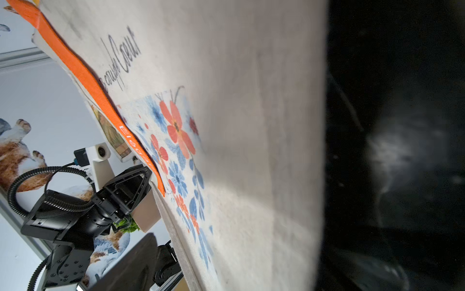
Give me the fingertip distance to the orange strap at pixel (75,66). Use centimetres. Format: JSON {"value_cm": 24.5}
